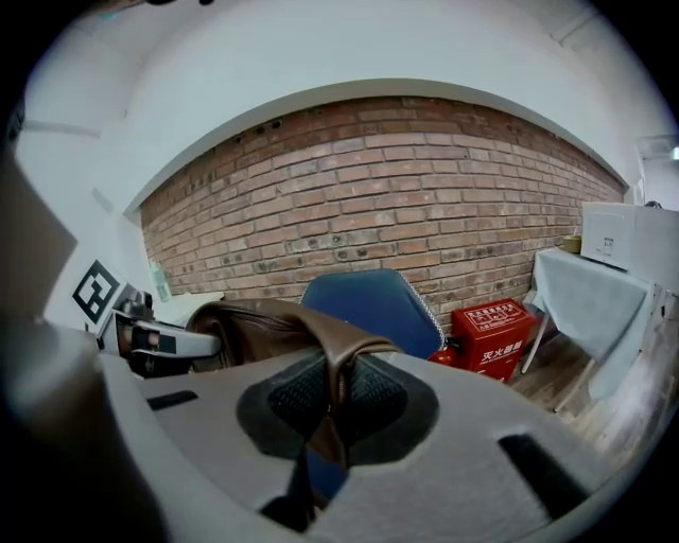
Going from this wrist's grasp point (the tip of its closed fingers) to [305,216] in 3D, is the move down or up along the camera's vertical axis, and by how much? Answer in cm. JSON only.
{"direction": "up", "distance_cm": 24.9}

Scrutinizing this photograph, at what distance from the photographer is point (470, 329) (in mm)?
488

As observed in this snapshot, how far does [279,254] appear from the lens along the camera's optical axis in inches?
24.89

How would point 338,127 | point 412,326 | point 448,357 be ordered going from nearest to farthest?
point 412,326 → point 338,127 → point 448,357

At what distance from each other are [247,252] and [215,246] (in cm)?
19.6

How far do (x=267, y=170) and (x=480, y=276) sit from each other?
3.294 ft

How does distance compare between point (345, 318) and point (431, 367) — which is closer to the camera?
point (431, 367)

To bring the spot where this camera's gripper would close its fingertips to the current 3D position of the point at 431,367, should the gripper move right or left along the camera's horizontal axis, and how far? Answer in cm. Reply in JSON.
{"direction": "right", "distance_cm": 5.4}

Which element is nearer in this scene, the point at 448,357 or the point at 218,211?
the point at 448,357

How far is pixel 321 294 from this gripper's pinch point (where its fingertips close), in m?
0.370

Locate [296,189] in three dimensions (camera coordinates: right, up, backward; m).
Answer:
(-0.168, 0.301, -0.565)

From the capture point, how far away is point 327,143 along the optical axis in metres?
0.512

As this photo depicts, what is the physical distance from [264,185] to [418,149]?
616 millimetres

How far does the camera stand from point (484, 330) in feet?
1.505

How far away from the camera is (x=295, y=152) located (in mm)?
528

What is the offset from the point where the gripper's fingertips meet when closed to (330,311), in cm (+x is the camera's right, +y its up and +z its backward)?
(-2.3, -7.4, -35.3)

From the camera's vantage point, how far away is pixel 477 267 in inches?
22.34

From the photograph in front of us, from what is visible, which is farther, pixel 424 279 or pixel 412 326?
pixel 424 279

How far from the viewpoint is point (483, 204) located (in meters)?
0.504

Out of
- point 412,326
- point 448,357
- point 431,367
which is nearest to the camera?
point 431,367

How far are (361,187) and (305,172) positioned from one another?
0.221 meters

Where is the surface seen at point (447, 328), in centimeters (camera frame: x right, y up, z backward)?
(50.0, -28.3, -64.5)

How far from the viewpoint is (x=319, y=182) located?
0.552m

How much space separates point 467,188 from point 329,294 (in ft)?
2.186

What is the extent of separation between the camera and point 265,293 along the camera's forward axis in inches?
26.87

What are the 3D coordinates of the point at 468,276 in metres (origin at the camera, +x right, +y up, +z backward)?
(0.549, -0.036, -0.581)

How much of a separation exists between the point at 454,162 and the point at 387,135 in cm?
28.2
